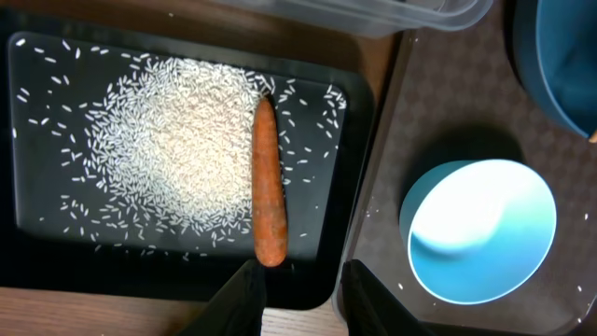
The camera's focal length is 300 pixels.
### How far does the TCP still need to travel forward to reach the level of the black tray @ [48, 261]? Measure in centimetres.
Something like 11.4 centimetres.

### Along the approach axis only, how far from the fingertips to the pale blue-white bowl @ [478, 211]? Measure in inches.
Approx. 6.1 inches.

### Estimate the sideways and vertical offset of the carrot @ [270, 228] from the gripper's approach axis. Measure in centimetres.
To center the carrot @ [270, 228] on the tool axis, the gripper moves 2.3 centimetres left and 7.2 centimetres down.

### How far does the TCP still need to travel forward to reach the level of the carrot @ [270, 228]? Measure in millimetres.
The carrot @ [270, 228] is 119 millimetres ahead.

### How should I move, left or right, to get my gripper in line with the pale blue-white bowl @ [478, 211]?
Should be right.

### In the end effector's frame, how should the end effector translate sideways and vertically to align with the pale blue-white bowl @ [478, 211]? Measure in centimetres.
Move the gripper 16.0 centimetres right and 8.2 centimetres down.

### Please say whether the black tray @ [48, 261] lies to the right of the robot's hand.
No

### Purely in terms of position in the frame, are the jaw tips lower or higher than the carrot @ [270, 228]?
The jaw tips are lower in the frame.

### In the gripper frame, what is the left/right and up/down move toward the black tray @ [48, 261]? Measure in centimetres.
The alignment correction needed for the black tray @ [48, 261] in the gripper's frame is 20.5 centimetres left and 10.3 centimetres down.

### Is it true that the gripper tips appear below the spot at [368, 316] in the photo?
No.

